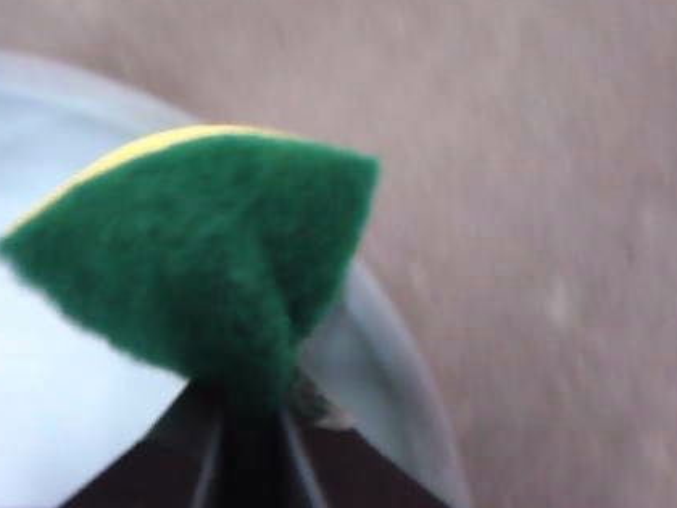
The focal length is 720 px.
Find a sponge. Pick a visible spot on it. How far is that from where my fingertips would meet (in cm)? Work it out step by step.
Where the fingertips would meet: at (255, 409), depth ≈ 12.3 cm
Sponge: at (199, 245), depth ≈ 10.4 cm
Forward = object depth - fingertip depth = 10.4 - 12.3 = -1.9 cm
Right of the fingertips ≈ -0.8 cm
Down from the fingertips ≈ -2.8 cm
Straight-line distance = √(forward² + right² + down²) = √((-1.9)² + (-0.8)² + (-2.8)²) = 3.5 cm
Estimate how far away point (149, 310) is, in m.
0.107
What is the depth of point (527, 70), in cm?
44.3
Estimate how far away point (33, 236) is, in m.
0.105
